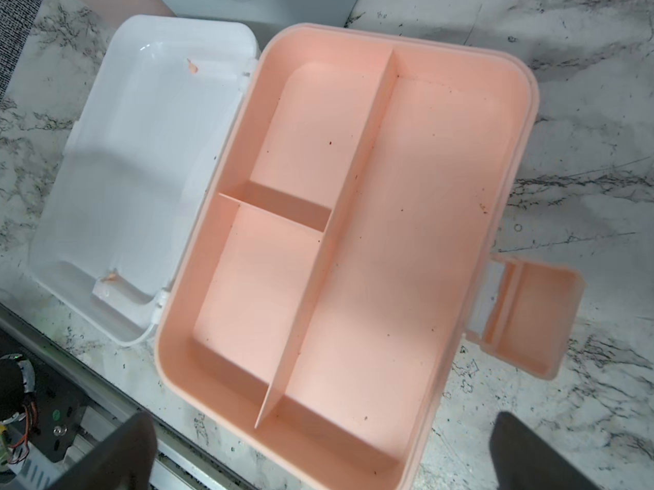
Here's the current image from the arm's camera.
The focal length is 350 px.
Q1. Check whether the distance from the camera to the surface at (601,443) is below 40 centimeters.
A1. Yes

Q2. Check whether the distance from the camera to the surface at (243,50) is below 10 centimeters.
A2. No

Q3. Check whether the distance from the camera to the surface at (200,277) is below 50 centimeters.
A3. Yes

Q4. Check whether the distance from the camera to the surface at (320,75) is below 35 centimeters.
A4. Yes

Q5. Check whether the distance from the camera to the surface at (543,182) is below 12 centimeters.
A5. No

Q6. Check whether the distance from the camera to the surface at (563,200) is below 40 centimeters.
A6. Yes

